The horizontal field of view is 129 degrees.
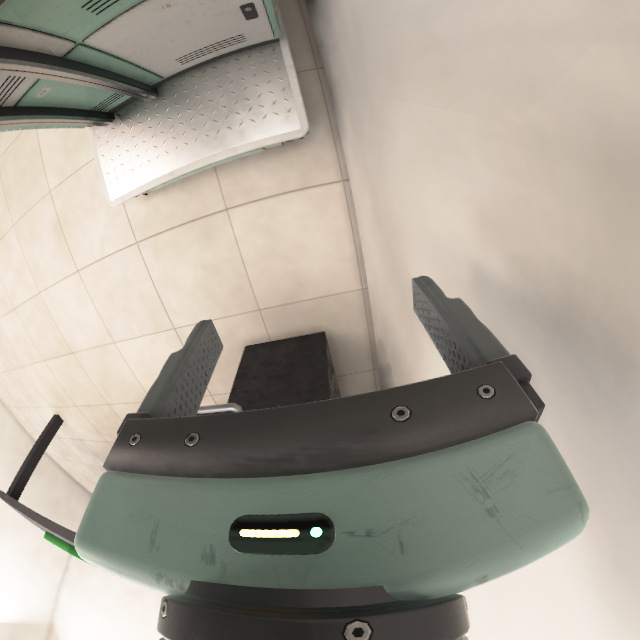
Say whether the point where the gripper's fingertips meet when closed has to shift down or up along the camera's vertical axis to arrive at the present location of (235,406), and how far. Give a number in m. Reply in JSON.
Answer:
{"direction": "down", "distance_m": 0.121}

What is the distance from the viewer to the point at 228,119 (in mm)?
513

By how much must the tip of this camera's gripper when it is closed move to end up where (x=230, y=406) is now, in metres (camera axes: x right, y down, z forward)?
(-0.117, 0.121, 0.209)

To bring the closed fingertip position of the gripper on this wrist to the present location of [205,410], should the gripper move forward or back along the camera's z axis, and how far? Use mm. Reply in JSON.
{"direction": "forward", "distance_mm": 211}

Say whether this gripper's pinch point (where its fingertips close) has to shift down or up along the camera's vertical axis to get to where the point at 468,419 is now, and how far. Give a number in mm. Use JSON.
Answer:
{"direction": "down", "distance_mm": 24}

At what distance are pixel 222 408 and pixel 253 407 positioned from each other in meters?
0.048

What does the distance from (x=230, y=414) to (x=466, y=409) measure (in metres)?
0.056

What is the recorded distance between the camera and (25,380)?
3.805ft

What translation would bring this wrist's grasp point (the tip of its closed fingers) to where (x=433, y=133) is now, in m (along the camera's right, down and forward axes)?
(0.089, -0.135, 0.016)

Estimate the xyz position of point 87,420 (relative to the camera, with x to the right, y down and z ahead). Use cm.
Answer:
(-148.1, 64.0, 130.6)

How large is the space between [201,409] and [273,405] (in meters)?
0.104

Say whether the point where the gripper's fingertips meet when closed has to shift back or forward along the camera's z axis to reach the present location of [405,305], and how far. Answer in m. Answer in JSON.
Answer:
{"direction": "forward", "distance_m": 0.263}

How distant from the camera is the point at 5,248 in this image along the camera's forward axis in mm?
729

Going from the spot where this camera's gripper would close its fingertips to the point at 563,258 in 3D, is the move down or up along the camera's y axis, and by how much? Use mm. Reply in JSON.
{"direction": "up", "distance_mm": 22}

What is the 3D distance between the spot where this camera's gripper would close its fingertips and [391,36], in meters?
0.252

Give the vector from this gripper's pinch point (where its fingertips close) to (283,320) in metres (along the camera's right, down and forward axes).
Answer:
(-0.120, 0.005, 0.816)

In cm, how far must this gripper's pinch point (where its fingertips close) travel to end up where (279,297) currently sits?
78.6

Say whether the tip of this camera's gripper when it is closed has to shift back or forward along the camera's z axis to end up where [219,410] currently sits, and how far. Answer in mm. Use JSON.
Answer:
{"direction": "forward", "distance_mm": 209}

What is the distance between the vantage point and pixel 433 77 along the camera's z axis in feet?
0.431

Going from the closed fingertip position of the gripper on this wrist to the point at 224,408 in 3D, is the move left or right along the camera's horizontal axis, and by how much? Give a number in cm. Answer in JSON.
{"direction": "left", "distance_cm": 12.6}
